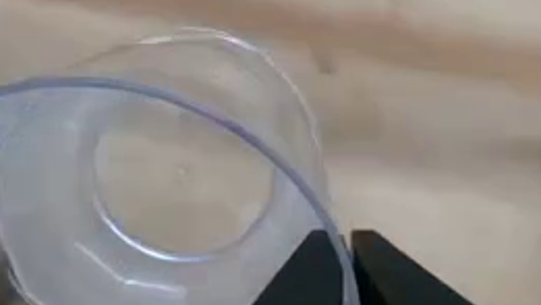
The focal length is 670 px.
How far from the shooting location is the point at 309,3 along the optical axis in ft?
0.849

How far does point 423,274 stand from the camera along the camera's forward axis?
8.7 cm

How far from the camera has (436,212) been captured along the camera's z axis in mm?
264

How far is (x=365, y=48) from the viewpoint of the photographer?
0.852 ft

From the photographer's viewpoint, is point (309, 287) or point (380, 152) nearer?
point (309, 287)

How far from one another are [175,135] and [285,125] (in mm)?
43

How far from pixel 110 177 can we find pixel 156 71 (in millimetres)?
45

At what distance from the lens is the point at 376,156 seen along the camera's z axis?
26.3cm

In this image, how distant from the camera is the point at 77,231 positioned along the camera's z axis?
0.152 meters

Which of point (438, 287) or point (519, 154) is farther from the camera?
point (519, 154)

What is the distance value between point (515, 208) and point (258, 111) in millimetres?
108

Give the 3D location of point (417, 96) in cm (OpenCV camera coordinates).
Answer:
(5.8, -2.2, 26.1)

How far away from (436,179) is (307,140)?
0.174 feet

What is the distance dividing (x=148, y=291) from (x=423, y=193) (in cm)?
14.4

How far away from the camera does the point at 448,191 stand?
26.3cm

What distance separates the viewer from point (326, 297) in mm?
79

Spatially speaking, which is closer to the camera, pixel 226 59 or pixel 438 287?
pixel 438 287

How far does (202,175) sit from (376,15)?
92mm

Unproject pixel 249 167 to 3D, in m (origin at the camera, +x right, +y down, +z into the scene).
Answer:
(-0.008, 0.006, 0.262)

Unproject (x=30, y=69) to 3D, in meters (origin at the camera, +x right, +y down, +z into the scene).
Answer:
(-0.093, -0.032, 0.262)

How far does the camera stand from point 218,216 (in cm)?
26.3
